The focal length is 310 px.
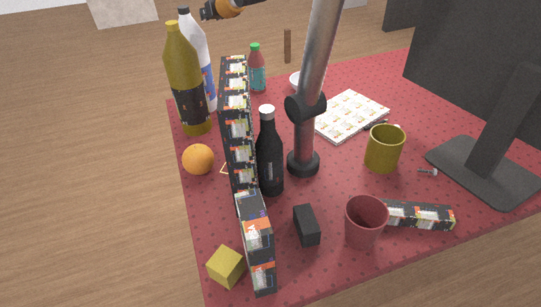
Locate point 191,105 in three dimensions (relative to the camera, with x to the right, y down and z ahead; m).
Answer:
(-0.213, -0.128, 0.841)

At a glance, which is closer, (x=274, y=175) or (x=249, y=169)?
(x=249, y=169)

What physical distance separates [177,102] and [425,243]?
0.679 meters

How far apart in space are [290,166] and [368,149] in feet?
0.638

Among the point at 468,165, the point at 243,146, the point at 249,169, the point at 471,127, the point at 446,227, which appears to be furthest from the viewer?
the point at 471,127

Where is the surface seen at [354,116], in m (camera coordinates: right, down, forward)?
(0.250, -0.112, 0.933)

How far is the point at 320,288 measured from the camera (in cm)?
57.5

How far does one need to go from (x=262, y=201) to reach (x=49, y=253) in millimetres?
1445

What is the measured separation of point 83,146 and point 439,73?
79.90 inches

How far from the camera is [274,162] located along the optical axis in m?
0.659

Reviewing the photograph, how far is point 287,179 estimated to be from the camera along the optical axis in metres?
0.774

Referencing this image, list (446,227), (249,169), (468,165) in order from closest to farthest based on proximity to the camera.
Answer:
1. (249,169)
2. (446,227)
3. (468,165)

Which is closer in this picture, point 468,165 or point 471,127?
point 468,165

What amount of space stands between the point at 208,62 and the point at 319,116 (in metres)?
0.362

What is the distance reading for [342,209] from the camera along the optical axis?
70.1 centimetres

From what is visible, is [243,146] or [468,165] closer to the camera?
[243,146]

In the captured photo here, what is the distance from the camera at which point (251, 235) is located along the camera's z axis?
17.29 inches

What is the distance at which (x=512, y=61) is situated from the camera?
616 mm

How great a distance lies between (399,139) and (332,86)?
1.255ft

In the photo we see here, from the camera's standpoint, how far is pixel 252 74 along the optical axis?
3.322ft

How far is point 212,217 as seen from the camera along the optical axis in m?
0.700

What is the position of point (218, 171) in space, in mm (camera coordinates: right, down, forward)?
(-134, 45, 805)

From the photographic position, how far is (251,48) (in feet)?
3.168
